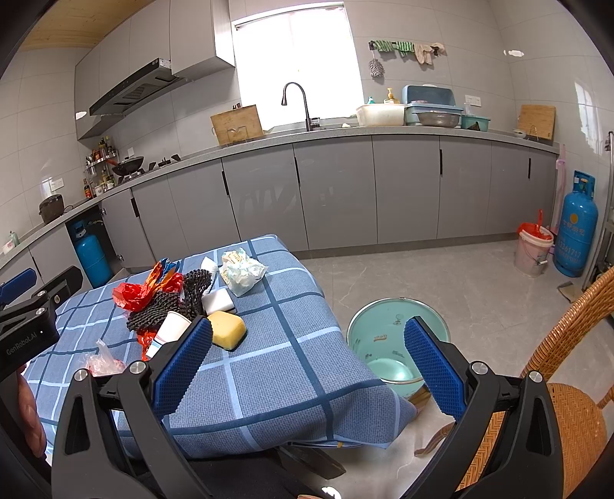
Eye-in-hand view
From the camera's viewpoint, the closer of the spot at pixel <450, 218> and the spot at pixel <116, 159> is the spot at pixel <450, 218>.
From the camera's viewpoint, the closer of the spot at pixel <107, 273> and the spot at pixel <311, 311> is the spot at pixel <311, 311>.
From the camera's viewpoint, the closer of the spot at pixel <350, 285> and the spot at pixel <214, 98> is the spot at pixel <350, 285>.
The distance between the lens and the spot at pixel <305, 119> is 1.6 m.
The Euclidean distance from the spot at pixel <305, 119> to the spot at pixel <214, 98> measures 0.8 m.
The spot at pixel <116, 159> lies at a distance from the spot at pixel <107, 273> of about 1.2 m.
The real-world distance between the spot at pixel <311, 311> and the spot at pixel <450, 218> is approximately 1.3 m.
